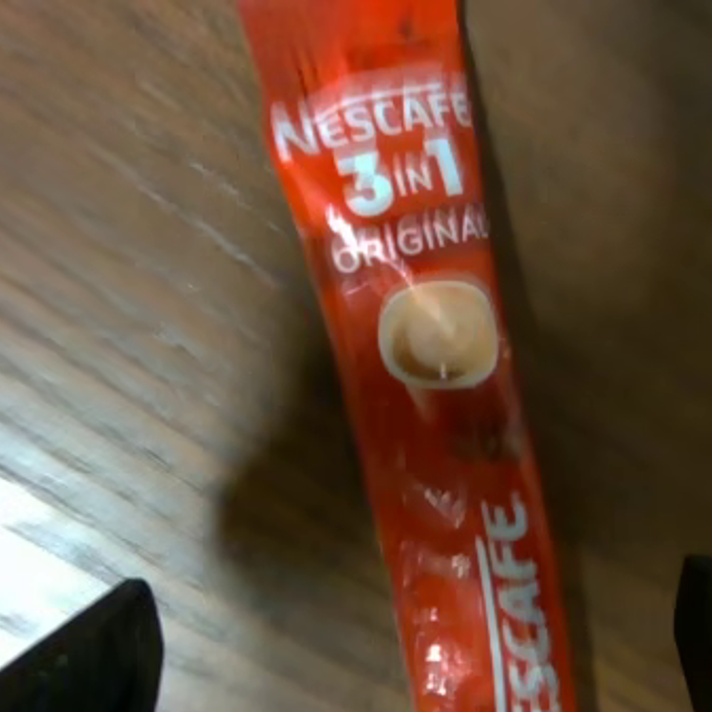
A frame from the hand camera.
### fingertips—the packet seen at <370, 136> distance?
Approximately 68 mm.

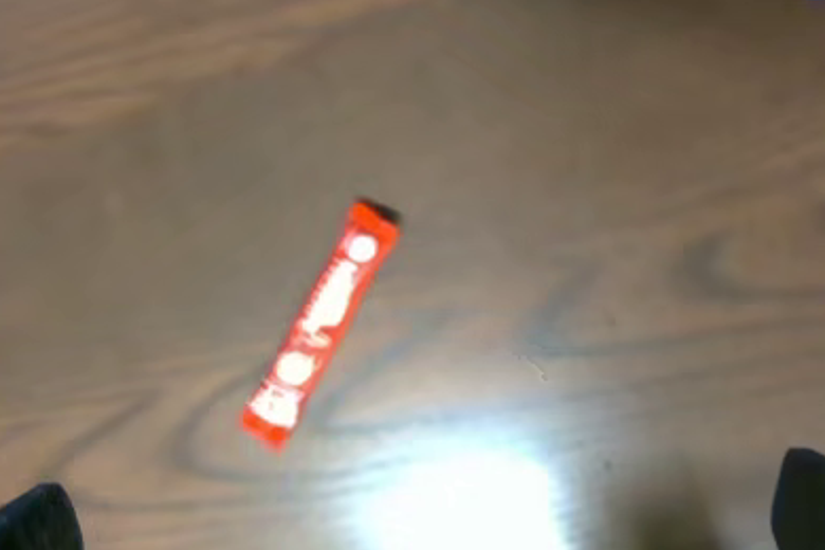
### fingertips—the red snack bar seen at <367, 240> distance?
Approximately 313 mm.

